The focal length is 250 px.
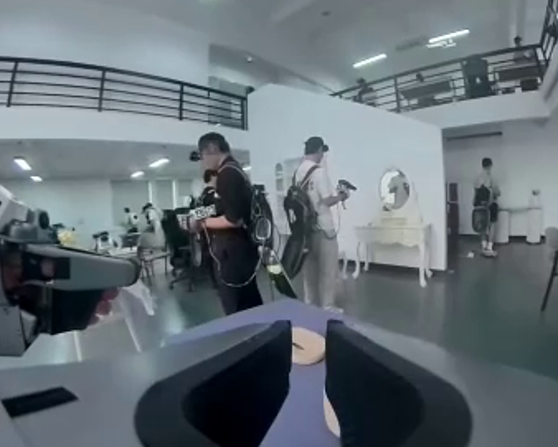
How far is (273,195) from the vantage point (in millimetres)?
4651

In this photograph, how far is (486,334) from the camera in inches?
65.01

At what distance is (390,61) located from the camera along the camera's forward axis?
652.4 cm

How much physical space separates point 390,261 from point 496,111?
320.1cm

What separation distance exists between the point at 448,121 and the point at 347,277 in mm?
3314

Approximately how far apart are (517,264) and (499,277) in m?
0.730

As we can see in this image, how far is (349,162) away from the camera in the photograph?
3.680 metres

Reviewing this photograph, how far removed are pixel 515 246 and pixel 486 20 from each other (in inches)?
233.31

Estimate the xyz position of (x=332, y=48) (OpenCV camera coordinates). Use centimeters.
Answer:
(153.9, -537.8, 647.7)

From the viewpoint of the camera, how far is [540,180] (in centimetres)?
320.9

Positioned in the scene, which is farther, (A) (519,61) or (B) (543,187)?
(B) (543,187)

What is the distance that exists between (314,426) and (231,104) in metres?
5.795

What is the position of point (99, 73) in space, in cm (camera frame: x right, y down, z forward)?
(-310.5, -241.9, 338.1)

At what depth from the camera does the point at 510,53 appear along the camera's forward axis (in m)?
2.764

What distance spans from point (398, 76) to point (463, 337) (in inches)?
192.76

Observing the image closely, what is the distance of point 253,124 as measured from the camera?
4934 millimetres

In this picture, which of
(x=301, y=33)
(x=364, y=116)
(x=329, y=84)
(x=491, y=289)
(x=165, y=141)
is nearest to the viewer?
(x=491, y=289)

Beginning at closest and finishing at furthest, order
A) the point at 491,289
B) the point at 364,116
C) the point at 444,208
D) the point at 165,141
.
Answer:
the point at 491,289, the point at 444,208, the point at 364,116, the point at 165,141

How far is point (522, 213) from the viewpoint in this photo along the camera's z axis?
3.601 metres

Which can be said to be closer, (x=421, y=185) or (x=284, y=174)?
(x=421, y=185)

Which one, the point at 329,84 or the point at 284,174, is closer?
the point at 284,174

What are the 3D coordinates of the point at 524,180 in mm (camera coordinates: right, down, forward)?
(4701, -735, 3440)

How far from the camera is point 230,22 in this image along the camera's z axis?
474.2 centimetres
